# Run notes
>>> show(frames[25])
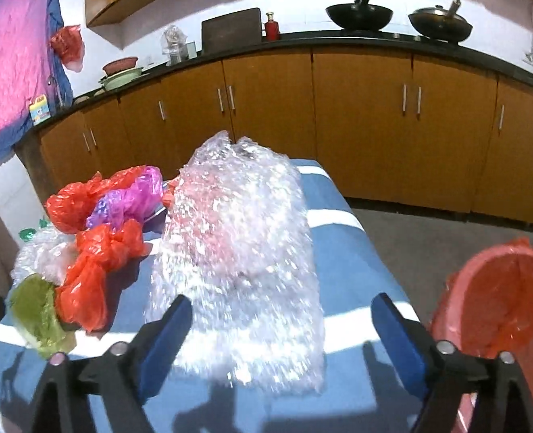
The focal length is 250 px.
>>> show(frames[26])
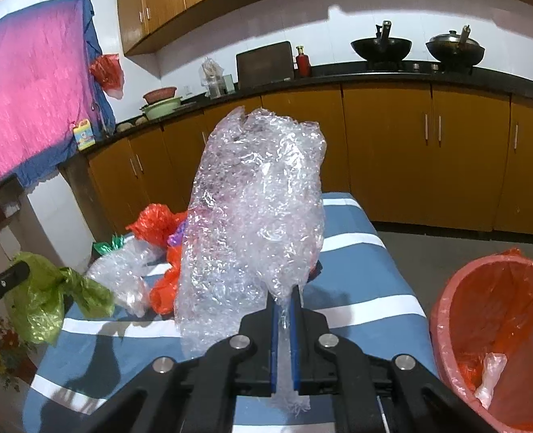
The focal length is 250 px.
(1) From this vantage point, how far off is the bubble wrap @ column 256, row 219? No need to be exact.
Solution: About 5 inches
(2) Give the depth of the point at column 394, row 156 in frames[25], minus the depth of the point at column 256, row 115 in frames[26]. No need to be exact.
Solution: 29 inches
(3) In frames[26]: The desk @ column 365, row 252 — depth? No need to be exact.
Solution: About 13 inches
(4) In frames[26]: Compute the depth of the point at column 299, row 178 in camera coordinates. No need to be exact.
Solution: About 5 inches
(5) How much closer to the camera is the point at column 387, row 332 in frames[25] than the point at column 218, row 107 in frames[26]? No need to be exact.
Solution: 45 inches
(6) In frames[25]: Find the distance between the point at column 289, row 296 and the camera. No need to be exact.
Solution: About 5 inches
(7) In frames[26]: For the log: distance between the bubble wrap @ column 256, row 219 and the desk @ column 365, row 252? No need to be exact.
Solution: About 10 inches
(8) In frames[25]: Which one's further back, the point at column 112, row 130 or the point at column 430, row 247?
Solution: The point at column 112, row 130
